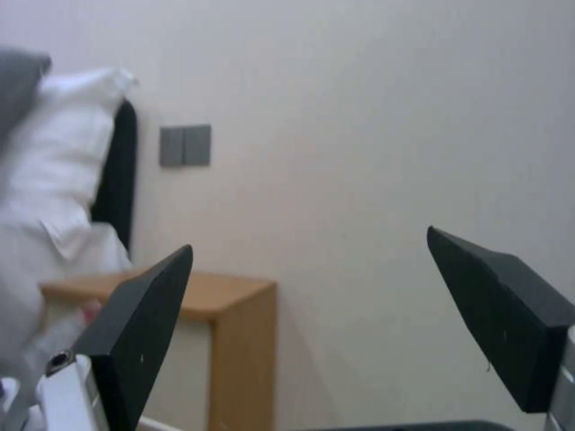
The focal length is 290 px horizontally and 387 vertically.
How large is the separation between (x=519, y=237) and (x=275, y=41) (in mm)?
699

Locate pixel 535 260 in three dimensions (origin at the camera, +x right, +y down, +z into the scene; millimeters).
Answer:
(542, 70, 635)

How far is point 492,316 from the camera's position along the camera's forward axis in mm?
88

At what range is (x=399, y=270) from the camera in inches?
27.84

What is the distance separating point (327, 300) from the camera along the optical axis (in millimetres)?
751

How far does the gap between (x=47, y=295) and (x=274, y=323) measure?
0.486 m

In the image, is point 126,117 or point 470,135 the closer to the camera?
point 470,135

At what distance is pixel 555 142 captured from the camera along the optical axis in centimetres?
63.1

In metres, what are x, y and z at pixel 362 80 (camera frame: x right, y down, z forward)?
(0.189, -0.264, 0.744)

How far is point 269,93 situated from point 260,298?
0.422 metres

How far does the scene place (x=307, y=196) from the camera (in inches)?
30.40

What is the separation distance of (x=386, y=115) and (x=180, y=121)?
1.934 feet

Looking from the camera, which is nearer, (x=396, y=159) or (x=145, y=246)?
(x=396, y=159)

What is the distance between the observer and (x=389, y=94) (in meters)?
0.726

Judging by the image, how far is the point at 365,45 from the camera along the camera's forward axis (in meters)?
0.745

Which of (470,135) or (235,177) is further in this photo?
(235,177)

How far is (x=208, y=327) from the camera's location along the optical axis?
1.531ft

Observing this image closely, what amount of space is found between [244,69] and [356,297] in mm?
559

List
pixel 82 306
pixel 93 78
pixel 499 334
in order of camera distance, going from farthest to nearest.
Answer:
pixel 93 78
pixel 82 306
pixel 499 334

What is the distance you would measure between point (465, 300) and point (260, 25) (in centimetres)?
85.0

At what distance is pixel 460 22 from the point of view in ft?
2.254

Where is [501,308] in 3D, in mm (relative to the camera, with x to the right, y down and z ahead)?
(62, 20, 84)

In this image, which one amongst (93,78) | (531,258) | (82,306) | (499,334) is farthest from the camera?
(93,78)
